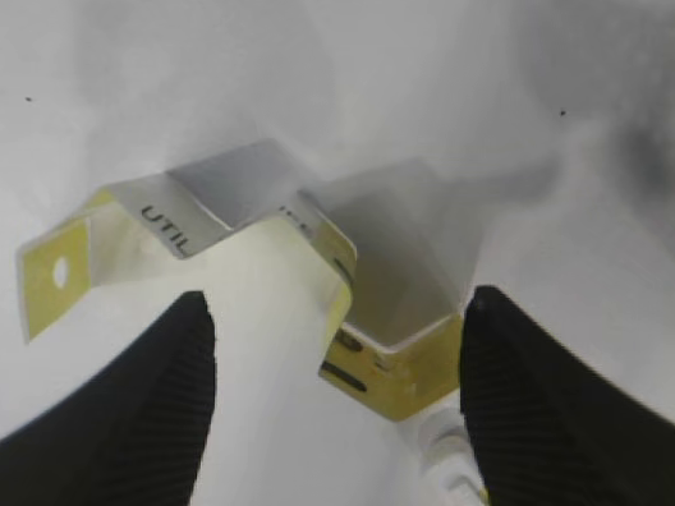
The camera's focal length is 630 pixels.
(1) How much should the hand move up or down, in its own frame, to line up with the strip @ [394, 366]?
A: 4.0 cm up
B: 4.0 cm down
Solution: B
(2) hmm, the strip @ [394, 366]... left of my hand or right?
A: right
B: left
Solution: A
(3) From the tips of the fingers, how far forward along the approach axis is the strip @ [394, 366]?
Solution: 2.8 cm
